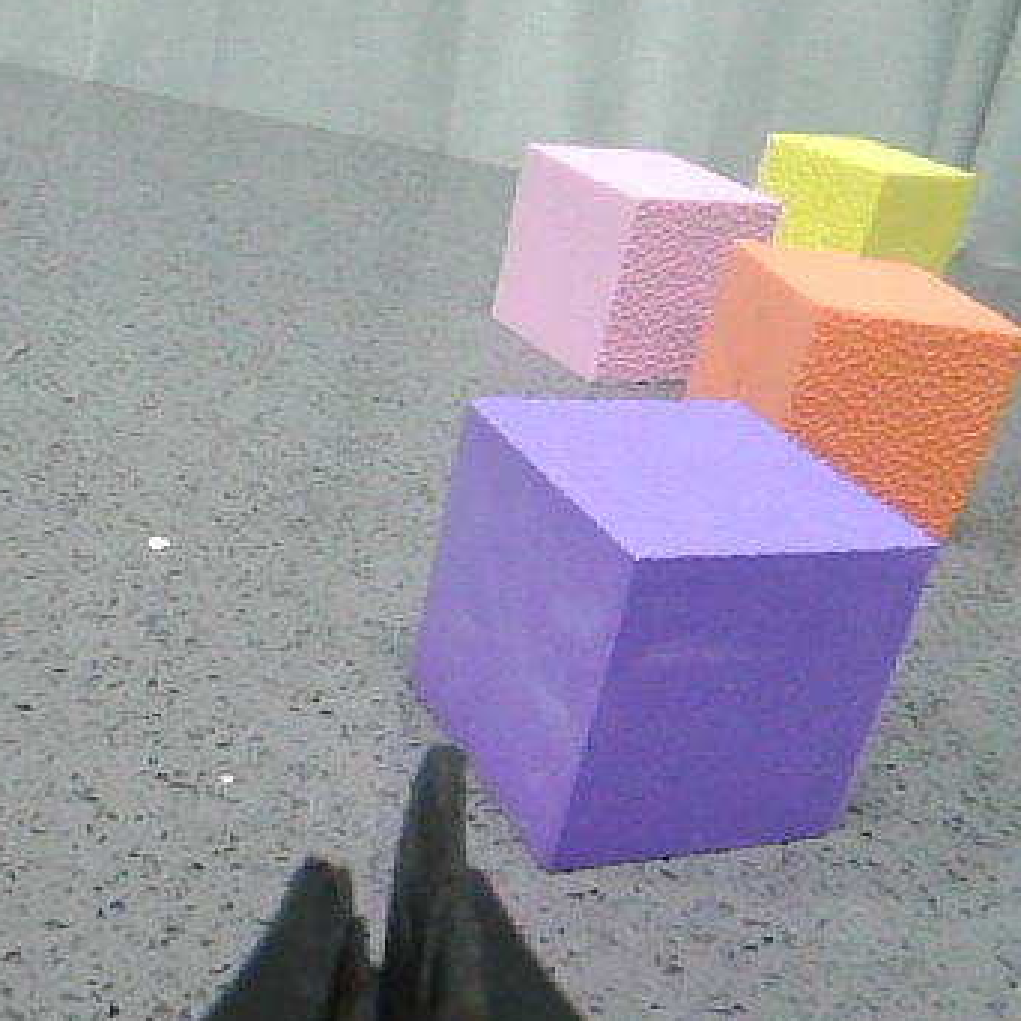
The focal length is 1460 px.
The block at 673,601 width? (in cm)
roughly 8.1cm
